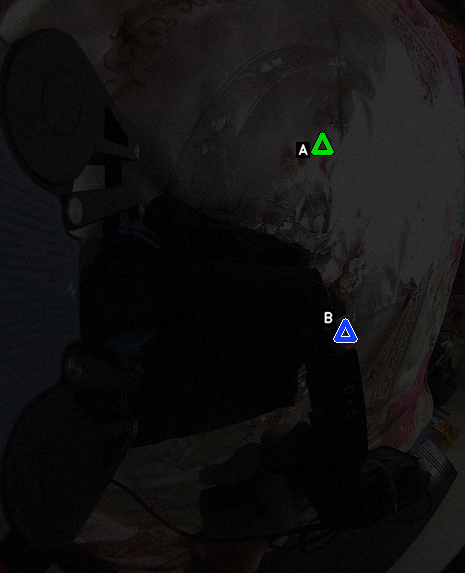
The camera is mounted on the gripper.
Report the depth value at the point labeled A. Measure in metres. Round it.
~0.23 m.
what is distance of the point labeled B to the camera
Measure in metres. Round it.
~0.38 m.
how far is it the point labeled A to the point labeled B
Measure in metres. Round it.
~0.28 m.
